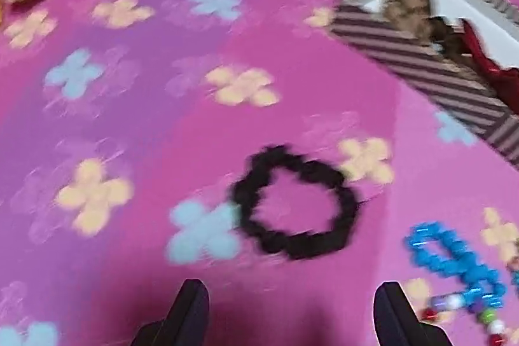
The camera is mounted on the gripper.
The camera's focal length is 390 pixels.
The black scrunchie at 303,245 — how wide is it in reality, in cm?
6.6
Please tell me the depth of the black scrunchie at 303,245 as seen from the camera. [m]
0.198
